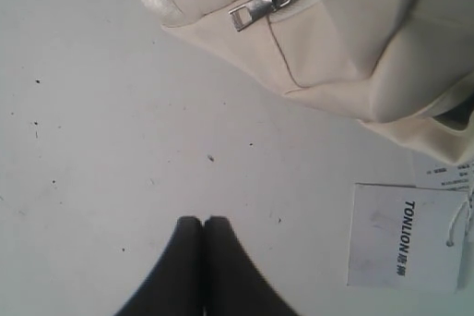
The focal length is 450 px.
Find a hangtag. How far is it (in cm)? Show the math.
Position in the image: (398, 250)
Edges: (350, 234), (462, 242)
Size in the image = √((462 − 350)² + (242 − 234)²) = 112 px
Real size ≈ 6.9 cm
Distance from the camera = focal length × real size ÷ size in the image = 450 × 6.9 ÷ 112 = 27.7 cm
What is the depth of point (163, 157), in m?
0.293
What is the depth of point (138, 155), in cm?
29.4
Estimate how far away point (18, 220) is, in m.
0.306
